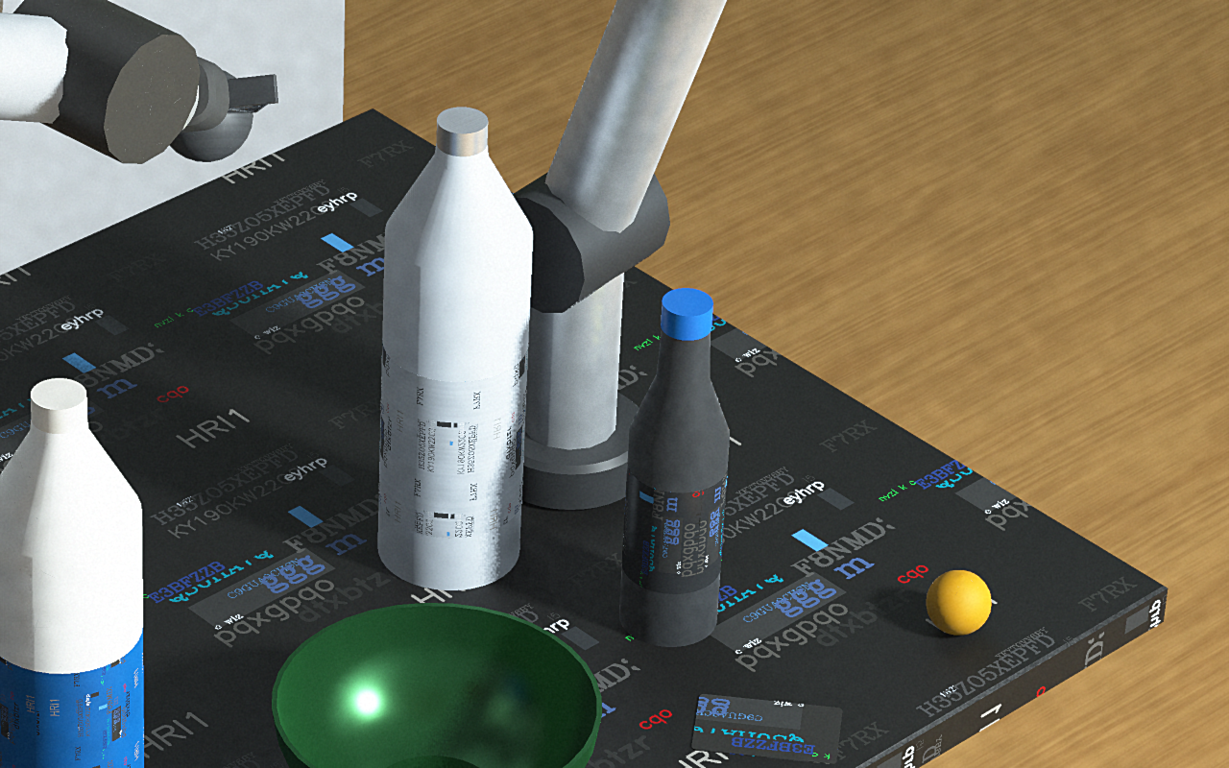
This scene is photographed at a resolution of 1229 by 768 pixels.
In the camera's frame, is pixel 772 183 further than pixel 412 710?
Yes

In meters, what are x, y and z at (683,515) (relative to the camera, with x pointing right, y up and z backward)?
(0.041, -0.078, -3.099)

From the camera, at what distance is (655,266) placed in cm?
493.1

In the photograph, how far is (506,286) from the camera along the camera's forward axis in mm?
3079

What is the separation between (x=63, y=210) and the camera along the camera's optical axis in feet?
15.64

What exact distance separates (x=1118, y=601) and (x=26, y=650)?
0.73 meters

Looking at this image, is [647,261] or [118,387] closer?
[118,387]

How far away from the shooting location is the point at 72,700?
286.6 cm

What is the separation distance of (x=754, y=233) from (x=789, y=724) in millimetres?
1922

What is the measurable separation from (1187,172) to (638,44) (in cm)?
212.7

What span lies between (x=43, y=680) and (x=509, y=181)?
222.5 cm

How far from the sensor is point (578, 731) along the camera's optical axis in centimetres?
301.3

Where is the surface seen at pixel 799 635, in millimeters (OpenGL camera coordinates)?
(113, -153, -3170)

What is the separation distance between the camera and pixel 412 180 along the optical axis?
140.83 inches

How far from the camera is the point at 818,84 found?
5221mm

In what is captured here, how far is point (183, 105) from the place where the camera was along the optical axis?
2.85 m

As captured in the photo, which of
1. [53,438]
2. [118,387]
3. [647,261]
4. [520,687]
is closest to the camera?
[53,438]

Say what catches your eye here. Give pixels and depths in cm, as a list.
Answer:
- bottle (454, 368): 309.9 cm
